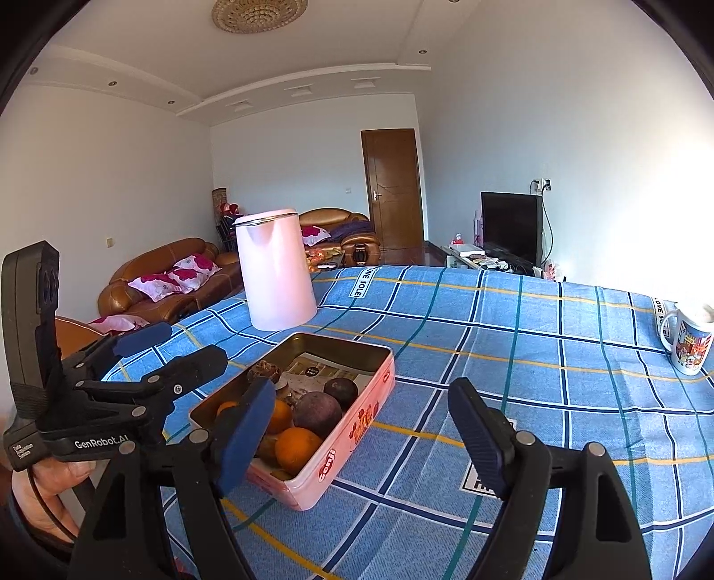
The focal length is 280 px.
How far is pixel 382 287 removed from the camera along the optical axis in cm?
54.5

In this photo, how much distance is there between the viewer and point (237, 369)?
373 mm

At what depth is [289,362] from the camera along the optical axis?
1.236ft

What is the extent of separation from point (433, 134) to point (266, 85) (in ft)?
8.048

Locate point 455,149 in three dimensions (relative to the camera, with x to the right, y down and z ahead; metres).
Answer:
(1.096, -1.817, 2.637)

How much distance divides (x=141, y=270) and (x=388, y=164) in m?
3.841

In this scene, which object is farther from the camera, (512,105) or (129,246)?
(129,246)

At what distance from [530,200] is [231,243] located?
3843 millimetres

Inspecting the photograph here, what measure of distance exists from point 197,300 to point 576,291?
2.456m

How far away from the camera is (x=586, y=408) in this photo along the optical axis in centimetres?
21.4

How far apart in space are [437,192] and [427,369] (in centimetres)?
384.4

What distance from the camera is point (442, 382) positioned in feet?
1.018

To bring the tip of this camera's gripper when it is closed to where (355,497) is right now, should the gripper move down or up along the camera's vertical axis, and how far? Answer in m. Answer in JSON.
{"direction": "down", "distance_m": 0.120}

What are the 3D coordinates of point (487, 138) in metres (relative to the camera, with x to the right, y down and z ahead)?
(1.121, -1.493, 1.891)

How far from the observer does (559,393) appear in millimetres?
251

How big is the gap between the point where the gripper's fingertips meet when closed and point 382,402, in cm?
17.6

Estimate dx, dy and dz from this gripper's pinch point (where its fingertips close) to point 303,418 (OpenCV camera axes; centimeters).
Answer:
(-5.3, 6.5, 10.4)

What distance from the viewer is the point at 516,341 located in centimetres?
36.6

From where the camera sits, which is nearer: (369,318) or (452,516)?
(452,516)

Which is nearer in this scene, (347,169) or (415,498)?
(415,498)

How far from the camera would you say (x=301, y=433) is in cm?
21.0

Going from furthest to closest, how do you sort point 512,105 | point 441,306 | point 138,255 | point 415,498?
point 138,255 > point 512,105 > point 441,306 > point 415,498

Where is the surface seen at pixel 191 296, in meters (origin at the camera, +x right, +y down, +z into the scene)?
(-1.437, -0.089, 2.014)

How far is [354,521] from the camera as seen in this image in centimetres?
16.5

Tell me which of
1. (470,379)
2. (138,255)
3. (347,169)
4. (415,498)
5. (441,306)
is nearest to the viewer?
(415,498)

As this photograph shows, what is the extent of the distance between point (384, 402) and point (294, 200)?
436.1 centimetres

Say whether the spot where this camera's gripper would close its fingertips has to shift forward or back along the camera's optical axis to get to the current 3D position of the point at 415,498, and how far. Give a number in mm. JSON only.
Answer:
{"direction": "forward", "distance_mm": 49}
